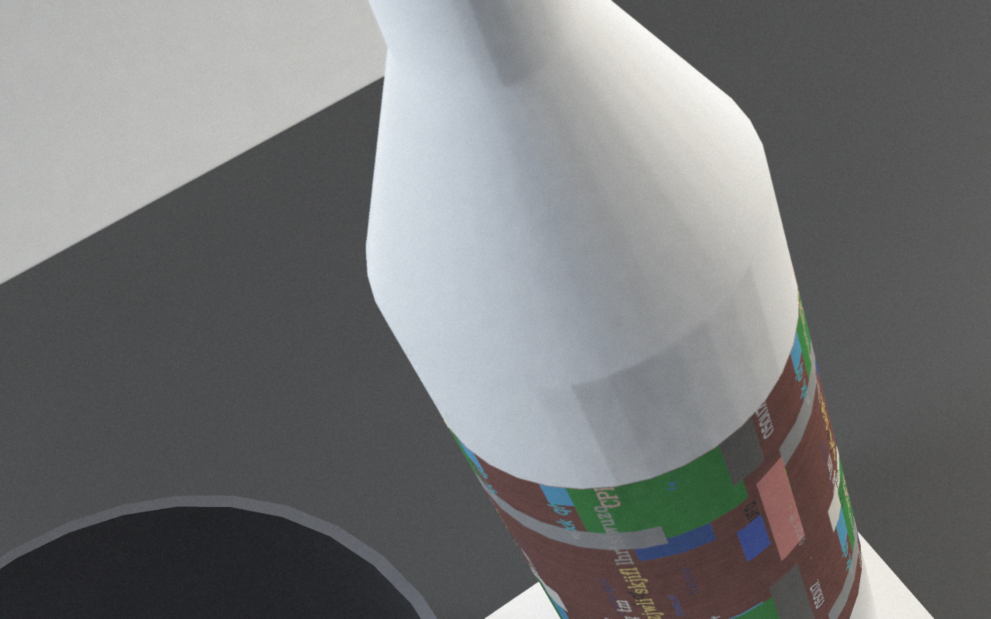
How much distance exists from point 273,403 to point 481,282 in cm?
27.6

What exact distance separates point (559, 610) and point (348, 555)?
2.00 inches

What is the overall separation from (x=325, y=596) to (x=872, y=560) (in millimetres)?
146

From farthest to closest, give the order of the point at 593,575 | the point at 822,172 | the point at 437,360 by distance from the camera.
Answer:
1. the point at 822,172
2. the point at 593,575
3. the point at 437,360

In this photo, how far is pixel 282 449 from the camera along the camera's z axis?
1.773 ft

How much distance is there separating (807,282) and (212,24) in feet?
5.586

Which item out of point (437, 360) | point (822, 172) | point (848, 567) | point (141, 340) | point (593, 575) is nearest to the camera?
point (437, 360)

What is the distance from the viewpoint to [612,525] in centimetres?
33.4

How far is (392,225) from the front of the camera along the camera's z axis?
296 mm

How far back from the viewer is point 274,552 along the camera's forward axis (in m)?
0.427

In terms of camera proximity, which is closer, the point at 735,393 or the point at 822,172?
the point at 735,393

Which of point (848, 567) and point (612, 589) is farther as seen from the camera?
point (848, 567)

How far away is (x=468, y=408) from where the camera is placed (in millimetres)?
312

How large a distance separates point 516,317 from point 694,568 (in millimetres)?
89

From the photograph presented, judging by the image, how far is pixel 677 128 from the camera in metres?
0.285

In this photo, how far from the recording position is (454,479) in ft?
1.694

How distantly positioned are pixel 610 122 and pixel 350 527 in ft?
0.878

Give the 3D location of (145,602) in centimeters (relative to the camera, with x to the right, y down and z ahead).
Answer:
(-9.1, 7.7, 45.1)

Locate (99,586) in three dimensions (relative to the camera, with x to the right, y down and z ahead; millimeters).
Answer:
(-101, 71, 440)

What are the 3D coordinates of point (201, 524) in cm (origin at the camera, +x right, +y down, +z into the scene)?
(-7.2, 5.3, 42.2)

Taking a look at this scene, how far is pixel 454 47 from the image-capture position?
259 millimetres

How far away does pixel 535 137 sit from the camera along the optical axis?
271 mm
